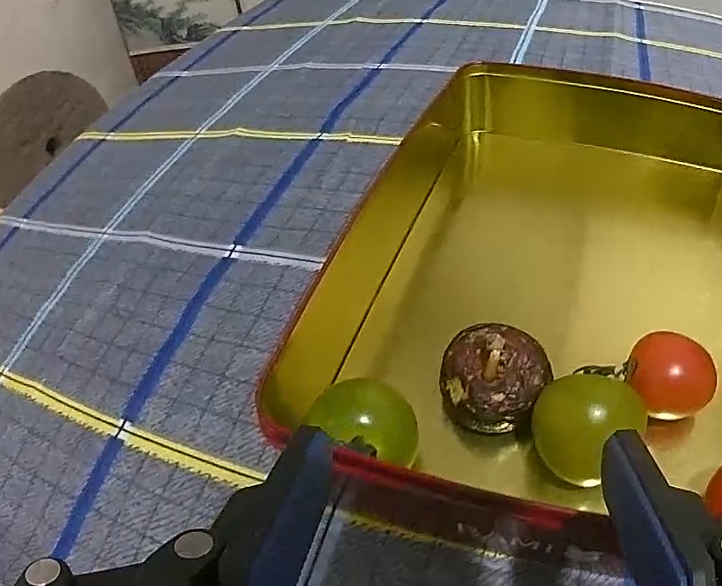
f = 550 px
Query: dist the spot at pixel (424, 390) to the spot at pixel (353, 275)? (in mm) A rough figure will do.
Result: 51
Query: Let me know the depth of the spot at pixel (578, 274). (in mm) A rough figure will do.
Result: 227
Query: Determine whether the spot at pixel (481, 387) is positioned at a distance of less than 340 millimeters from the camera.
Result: yes
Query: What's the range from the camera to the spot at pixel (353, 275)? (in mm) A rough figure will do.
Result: 209
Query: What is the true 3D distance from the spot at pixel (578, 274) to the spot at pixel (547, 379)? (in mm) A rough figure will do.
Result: 71
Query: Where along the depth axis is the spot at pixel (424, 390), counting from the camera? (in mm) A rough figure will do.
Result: 203
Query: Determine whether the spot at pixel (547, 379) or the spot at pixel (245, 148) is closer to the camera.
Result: spot at pixel (547, 379)
